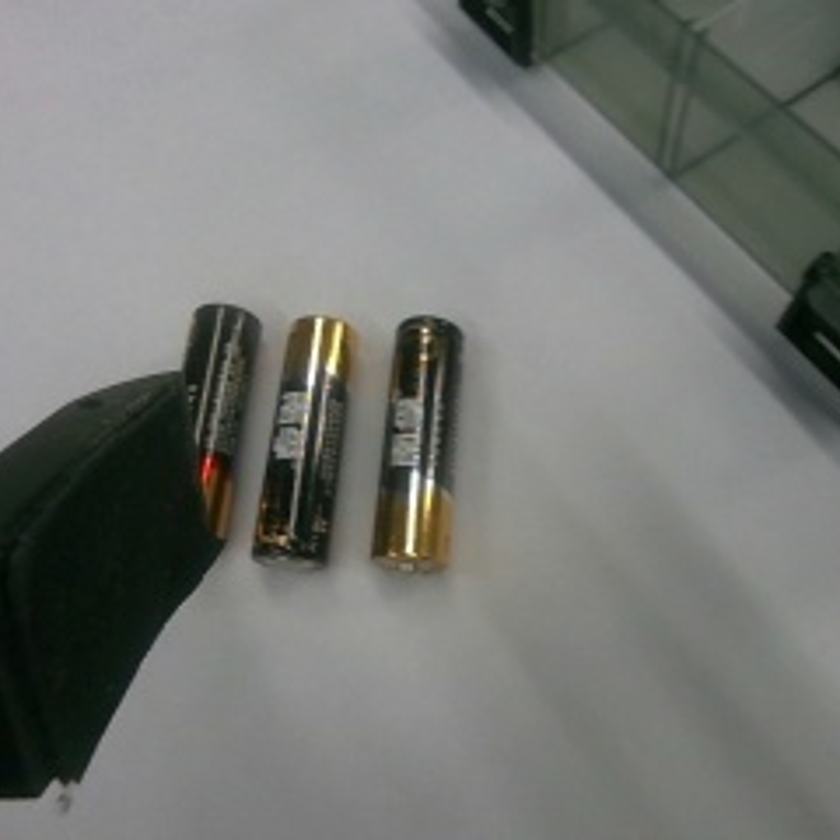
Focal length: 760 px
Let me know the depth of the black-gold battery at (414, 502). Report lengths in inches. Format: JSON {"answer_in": 5}
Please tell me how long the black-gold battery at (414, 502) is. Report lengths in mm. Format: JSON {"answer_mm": 50}
